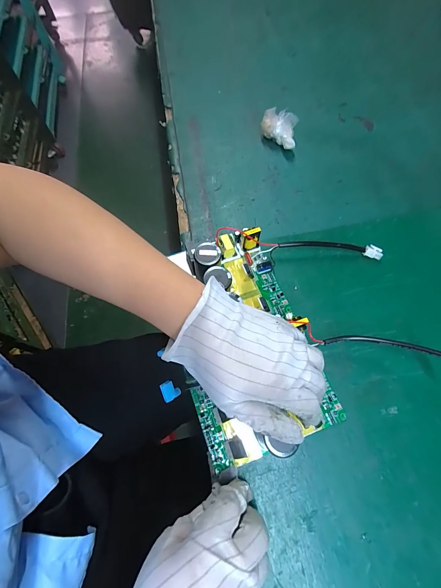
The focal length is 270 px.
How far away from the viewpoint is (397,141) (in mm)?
427

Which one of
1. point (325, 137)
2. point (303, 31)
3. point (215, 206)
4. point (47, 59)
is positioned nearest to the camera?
point (215, 206)

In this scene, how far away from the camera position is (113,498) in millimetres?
382

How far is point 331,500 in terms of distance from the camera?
0.247 meters

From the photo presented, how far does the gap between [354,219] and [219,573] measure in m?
0.389

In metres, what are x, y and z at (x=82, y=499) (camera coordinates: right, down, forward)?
(-0.154, 0.229, 0.305)

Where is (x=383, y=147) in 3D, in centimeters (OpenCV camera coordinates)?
(25.7, -23.0, 42.9)

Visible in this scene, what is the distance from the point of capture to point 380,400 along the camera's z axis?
0.919ft

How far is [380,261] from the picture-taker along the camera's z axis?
34.6cm

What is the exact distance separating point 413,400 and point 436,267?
169 mm

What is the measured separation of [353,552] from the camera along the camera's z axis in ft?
0.759

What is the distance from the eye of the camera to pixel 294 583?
225mm

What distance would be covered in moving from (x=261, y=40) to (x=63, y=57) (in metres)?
2.210

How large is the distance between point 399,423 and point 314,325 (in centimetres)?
12.2

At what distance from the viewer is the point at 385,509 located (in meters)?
0.243

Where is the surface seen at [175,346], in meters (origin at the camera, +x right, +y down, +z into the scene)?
(-0.034, 0.039, 0.206)

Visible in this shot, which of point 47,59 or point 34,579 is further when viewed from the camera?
point 47,59

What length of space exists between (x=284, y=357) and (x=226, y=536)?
132 mm

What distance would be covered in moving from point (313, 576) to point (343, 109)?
2.054ft

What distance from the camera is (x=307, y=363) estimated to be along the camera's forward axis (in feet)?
0.743

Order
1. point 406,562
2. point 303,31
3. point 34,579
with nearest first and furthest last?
1. point 406,562
2. point 34,579
3. point 303,31

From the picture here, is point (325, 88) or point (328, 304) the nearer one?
point (328, 304)

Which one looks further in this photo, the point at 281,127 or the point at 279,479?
the point at 281,127
